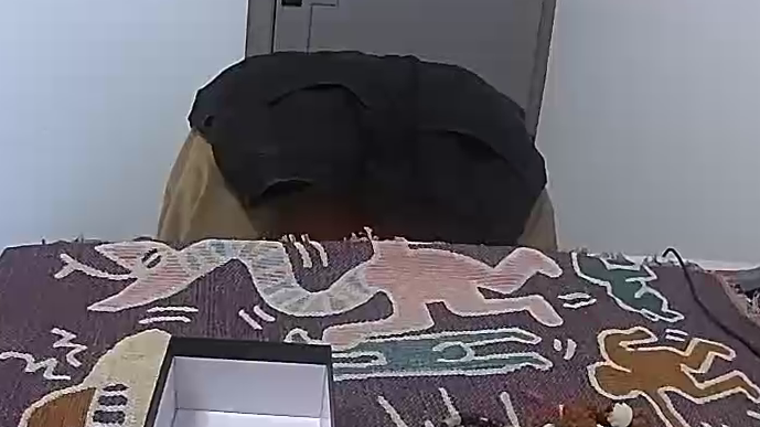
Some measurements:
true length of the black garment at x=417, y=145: 48 centimeters
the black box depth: 44 centimeters
